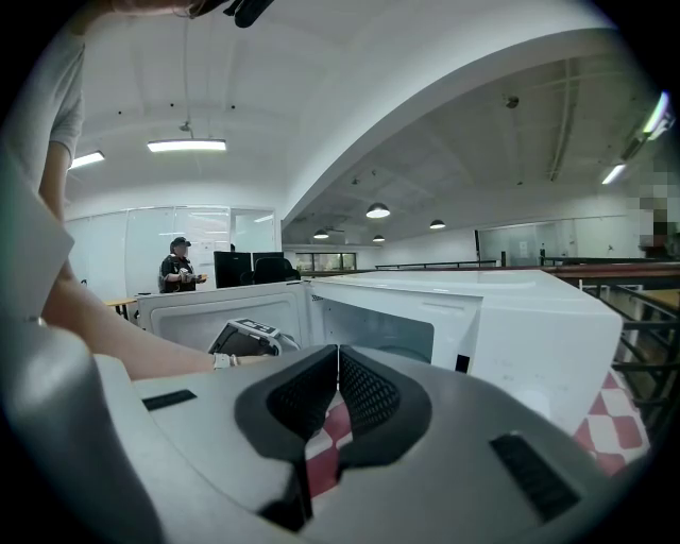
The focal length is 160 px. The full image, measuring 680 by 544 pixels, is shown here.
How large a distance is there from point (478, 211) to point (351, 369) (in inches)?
221.31

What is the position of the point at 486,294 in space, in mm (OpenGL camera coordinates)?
(113, -19, -100)

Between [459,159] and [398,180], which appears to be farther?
[398,180]

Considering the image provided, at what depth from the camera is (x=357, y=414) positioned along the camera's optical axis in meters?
0.079

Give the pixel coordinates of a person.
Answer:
(179, 267)

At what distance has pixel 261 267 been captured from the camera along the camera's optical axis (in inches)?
47.74

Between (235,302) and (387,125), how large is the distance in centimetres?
151.5

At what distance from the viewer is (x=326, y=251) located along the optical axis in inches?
219.41

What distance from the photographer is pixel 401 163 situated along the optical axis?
2.908 metres

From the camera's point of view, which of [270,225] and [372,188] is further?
[372,188]

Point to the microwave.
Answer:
[478, 320]

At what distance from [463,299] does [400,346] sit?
13.41 inches

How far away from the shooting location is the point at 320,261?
5517 millimetres

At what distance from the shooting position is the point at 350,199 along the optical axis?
4.320 metres

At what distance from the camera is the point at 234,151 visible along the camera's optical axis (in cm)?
248.6

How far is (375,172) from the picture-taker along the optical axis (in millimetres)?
3247

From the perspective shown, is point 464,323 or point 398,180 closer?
point 464,323

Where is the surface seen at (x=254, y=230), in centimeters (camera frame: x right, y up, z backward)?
(-183.8, 85.2, -305.3)

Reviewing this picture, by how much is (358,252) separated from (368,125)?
4856mm
